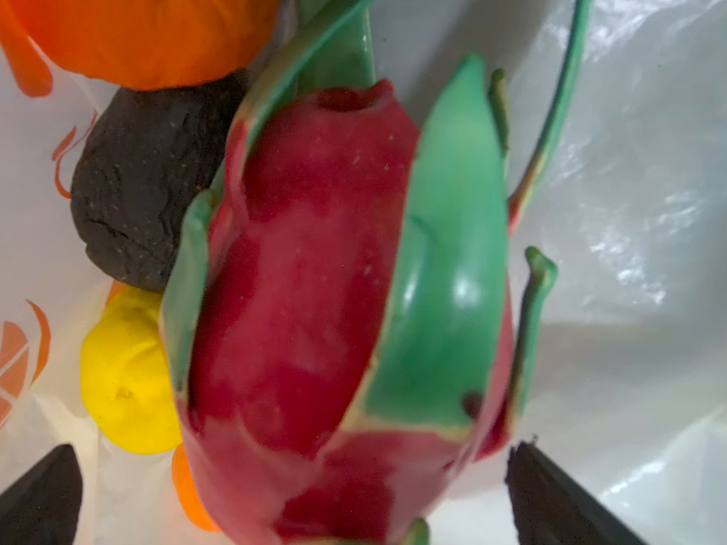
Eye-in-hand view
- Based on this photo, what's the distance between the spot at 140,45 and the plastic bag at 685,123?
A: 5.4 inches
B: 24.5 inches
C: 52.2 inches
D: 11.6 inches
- A
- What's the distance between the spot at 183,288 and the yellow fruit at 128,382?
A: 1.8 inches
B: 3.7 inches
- B
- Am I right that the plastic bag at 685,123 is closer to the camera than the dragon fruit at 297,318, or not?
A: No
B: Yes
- A
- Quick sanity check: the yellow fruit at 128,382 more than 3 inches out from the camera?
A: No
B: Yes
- B
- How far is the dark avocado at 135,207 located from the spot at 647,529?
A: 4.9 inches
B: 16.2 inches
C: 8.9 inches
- C
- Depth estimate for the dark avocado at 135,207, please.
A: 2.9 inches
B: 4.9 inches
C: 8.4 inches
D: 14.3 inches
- B
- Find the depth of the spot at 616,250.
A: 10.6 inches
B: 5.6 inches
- B
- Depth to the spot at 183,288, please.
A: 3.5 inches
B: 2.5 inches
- A
